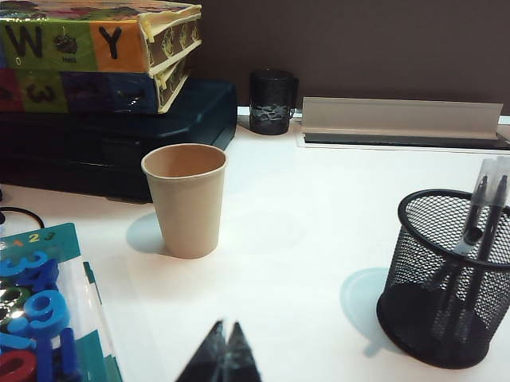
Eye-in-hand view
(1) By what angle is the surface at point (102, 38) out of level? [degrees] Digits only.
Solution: 87
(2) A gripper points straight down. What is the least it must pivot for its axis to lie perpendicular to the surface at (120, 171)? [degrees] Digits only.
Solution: 90
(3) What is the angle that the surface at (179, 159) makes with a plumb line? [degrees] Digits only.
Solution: 9
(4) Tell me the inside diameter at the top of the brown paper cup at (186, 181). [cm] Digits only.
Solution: 7
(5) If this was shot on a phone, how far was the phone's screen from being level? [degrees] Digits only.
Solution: 61
